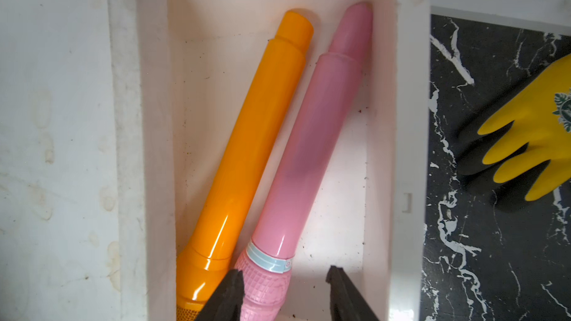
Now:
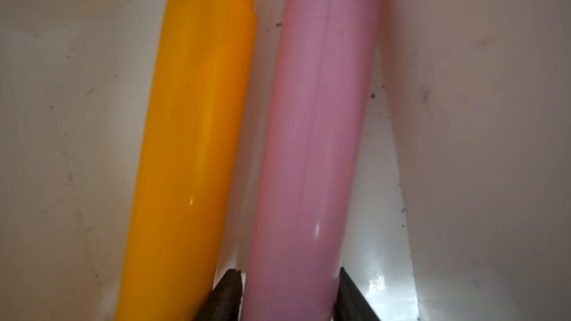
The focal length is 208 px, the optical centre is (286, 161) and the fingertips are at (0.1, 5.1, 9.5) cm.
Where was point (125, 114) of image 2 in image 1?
[222, 94]
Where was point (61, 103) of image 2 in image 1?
[190, 81]
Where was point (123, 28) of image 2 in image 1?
[232, 48]
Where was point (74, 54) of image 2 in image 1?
[203, 56]
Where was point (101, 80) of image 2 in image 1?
[213, 73]
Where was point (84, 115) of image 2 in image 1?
[201, 91]
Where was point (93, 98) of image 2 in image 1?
[208, 81]
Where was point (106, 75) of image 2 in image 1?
[218, 70]
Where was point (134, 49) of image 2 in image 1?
[235, 60]
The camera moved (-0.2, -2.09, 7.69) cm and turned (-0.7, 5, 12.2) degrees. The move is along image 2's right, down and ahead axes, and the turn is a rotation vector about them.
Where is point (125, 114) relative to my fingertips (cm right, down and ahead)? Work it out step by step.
Same point in image 1: (222, 94)
Lens distortion: small
With the camera's turn undone = (222, 94) rotated by (0.7, -5, -12.2) degrees = (188, 106)
Disparity in x = 188 - 125 = 63 px
Pixels from centre = 188 - 286 = -98 px
Depth = (focal length · move right - pixels from centre · move ahead) / disparity = (208 · (-0.2) - (-98) · 7.69) / 63 = (-41.6 - (-753.62)) / 63 = 712.02 / 63 = 11.3 cm
Right of the camera ≈ -8.7 cm
Down from the camera ≈ -2.4 cm
Offset = (right, down, depth) - fingertips = (-8.7, -2.4, 11.3) - (0.1, 5.1, 9.5) = (-8.8, -7.5, 1.8) cm
Between the fingers? no
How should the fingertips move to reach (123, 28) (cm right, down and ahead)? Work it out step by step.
Same point in image 1: (232, 48)
Lens distortion: small
With the camera's turn undone = (232, 48) rotated by (0.7, -5, -12.2) degrees = (188, 57)
Disparity in x = 188 - 123 = 65 px
Pixels from centre = 188 - 286 = -98 px
Depth = (focal length · move right - pixels from centre · move ahead) / disparity = (208 · (-0.2) - (-98) · 7.69) / 65 = (-41.6 - (-753.62)) / 65 = 712.02 / 65 = 11.0 cm
Right of the camera ≈ -8.6 cm
Down from the camera ≈ -6.6 cm
Offset = (right, down, depth) - fingertips = (-8.6, -6.6, 11.0) - (0.1, 5.1, 9.5) = (-8.7, -11.7, 1.5) cm
Between the fingers? no
